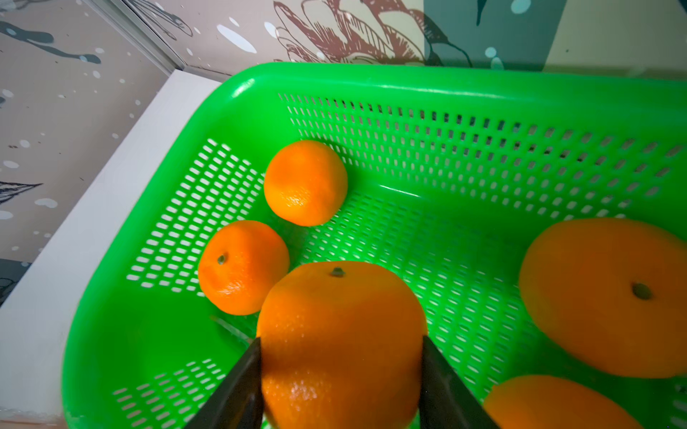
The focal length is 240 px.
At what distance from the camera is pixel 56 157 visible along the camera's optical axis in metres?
0.44

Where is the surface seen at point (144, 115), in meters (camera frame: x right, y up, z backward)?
(-0.380, 0.174, -0.463)

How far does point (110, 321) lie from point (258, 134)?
18.6 cm

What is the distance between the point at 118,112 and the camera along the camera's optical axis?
488mm

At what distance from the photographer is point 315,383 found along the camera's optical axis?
0.238ft

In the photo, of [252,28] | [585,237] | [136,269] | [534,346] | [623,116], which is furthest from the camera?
[252,28]

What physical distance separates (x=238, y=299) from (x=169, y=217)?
0.09 meters

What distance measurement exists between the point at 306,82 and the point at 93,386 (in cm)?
24.4

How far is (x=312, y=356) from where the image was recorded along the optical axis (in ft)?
0.24

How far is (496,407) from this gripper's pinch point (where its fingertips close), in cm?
9.2

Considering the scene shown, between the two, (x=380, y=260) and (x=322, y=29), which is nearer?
(x=380, y=260)

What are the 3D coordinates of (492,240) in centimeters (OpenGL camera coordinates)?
(11.5, -2.1, -18.3)

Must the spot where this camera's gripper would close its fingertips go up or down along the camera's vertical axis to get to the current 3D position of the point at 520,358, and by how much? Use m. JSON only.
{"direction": "down", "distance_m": 0.037}

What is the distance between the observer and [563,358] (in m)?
0.15

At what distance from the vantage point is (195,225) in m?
0.23

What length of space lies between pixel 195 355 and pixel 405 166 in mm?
238

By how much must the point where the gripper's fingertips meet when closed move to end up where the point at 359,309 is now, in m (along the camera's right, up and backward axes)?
(0.006, 0.020, 0.013)

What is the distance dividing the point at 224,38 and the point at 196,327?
36.8cm

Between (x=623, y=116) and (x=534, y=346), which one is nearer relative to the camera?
(x=623, y=116)

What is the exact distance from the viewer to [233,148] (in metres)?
0.23

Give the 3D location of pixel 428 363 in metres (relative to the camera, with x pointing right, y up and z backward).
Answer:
(0.029, -0.047, -0.081)

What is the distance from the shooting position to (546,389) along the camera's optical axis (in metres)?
0.11

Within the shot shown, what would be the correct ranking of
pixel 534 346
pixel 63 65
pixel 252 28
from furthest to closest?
pixel 63 65
pixel 252 28
pixel 534 346

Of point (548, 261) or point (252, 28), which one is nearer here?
point (548, 261)

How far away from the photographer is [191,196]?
0.22 m

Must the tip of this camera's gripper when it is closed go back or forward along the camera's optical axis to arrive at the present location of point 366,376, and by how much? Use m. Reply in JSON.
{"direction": "back", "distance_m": 0.022}

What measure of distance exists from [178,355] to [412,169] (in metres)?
0.24
